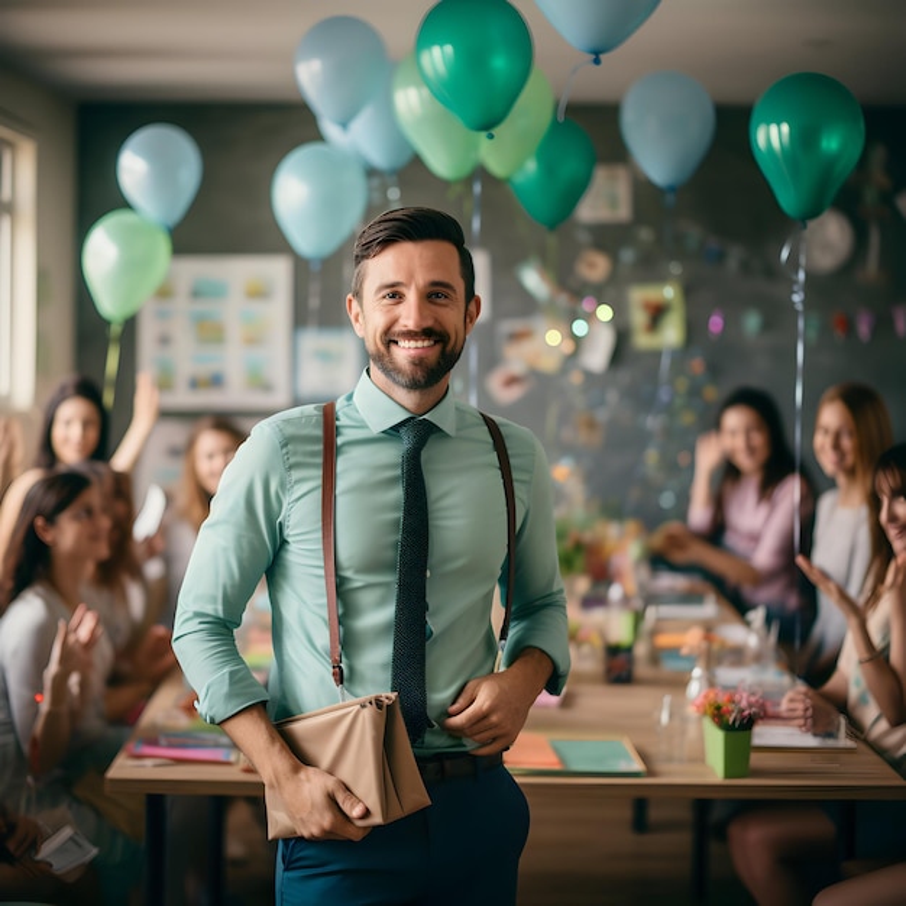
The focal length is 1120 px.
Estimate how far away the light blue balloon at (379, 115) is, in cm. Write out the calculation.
Opposite edges: (387, 70), (411, 160)
Actual size ≈ 30.6 cm
Apparent size = √((411 − 387)² + (160 − 70)²) = 93 px
Depth = focal length × actual size / apparent size = 1120 × 30.6 / 93 = 368.5 cm
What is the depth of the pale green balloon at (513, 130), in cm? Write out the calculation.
Opposite edges: (550, 85), (486, 170)
Actual size ≈ 31.1 cm
Apparent size = √((550 − 486)² + (170 − 85)²) = 106 px
Depth = focal length × actual size / apparent size = 1120 × 31.1 / 106 = 328.6 cm
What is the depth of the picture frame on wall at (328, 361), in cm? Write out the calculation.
Opposite edges: (328, 327), (328, 400)
Actual size ≈ 32.3 cm
Apparent size = 400 − 327 = 73 px
Depth = focal length × actual size / apparent size = 1120 × 32.3 / 73 = 495.6 cm
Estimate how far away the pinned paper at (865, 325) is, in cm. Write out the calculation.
Opposite edges: (864, 307), (864, 343)
Actual size ≈ 15.6 cm
Apparent size = 343 − 307 = 36 px
Depth = focal length × actual size / apparent size = 1120 × 15.6 / 36 = 485.3 cm
